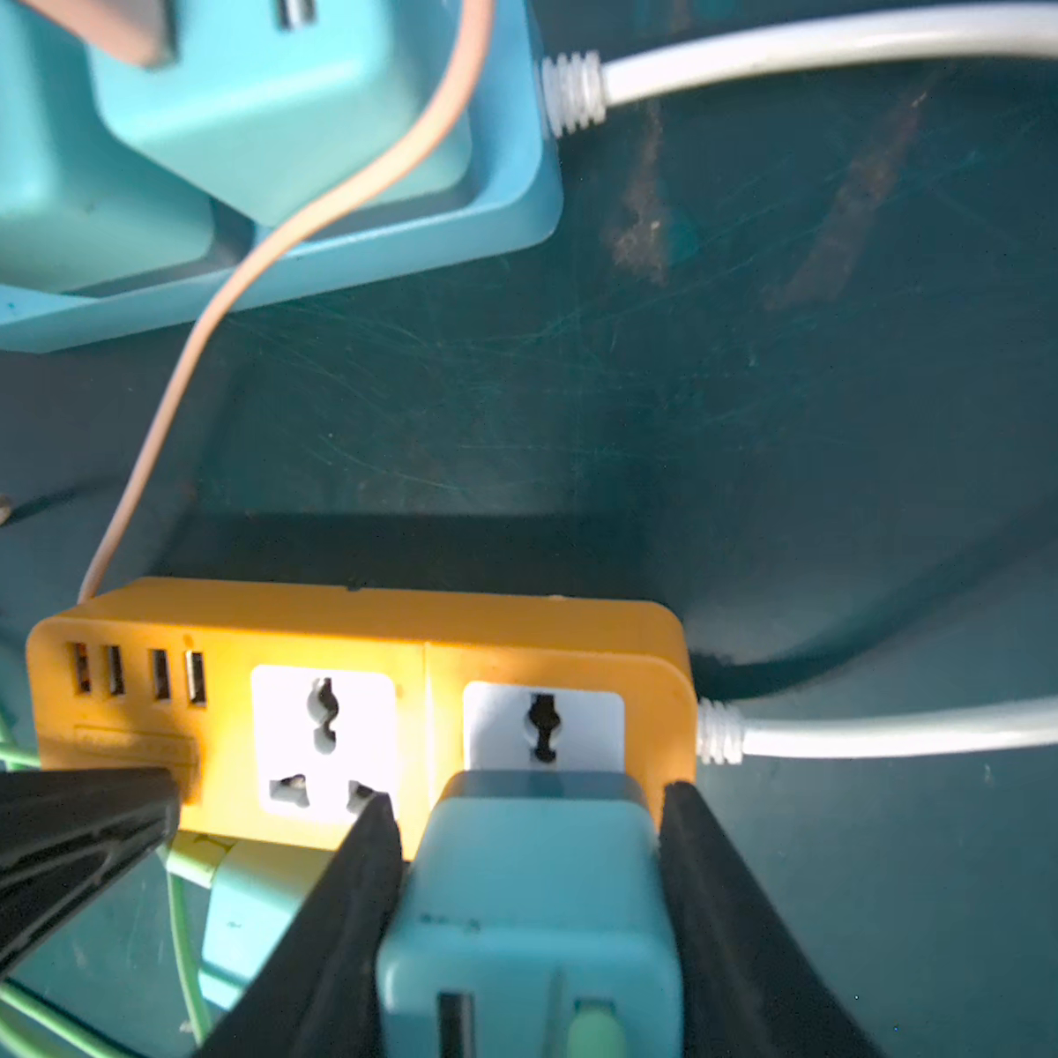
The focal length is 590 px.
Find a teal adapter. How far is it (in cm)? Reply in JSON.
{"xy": [293, 85], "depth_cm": 7.4}
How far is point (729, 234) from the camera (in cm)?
13.6
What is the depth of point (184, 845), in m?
0.154
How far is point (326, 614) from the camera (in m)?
0.138
